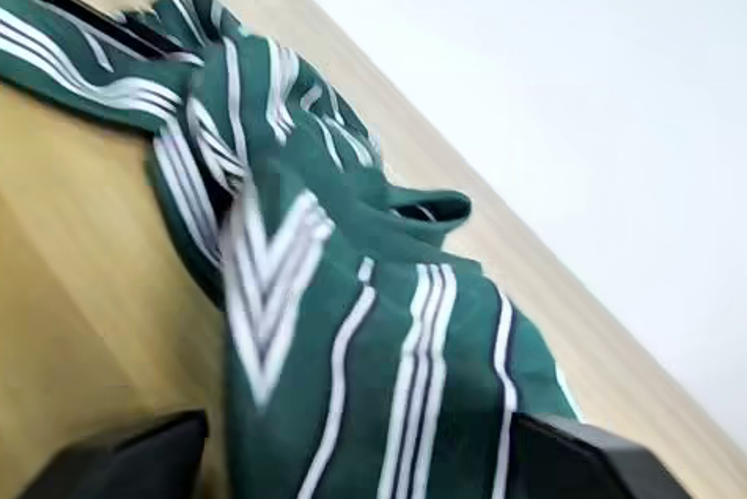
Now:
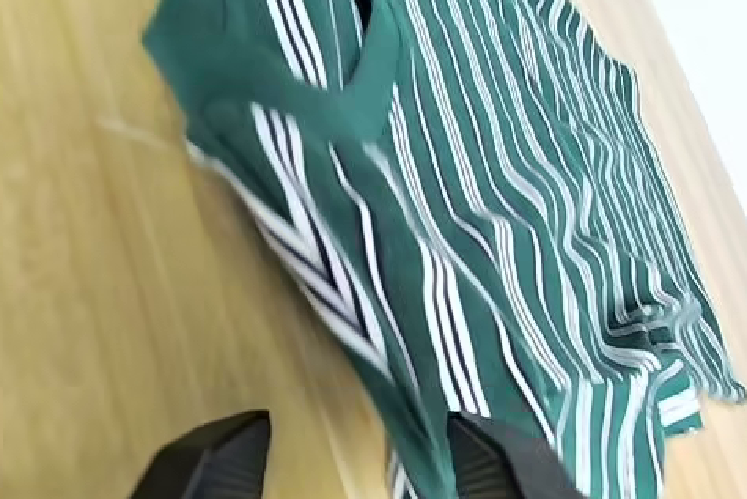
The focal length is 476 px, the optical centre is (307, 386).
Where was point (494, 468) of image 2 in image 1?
on the gripper
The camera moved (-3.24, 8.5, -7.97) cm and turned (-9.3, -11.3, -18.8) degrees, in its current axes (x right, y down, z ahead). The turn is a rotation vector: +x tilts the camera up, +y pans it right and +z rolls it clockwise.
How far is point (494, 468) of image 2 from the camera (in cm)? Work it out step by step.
In image 1: it moves with the camera, so can't triangulate
Estimated depth ≈ 7.2 cm
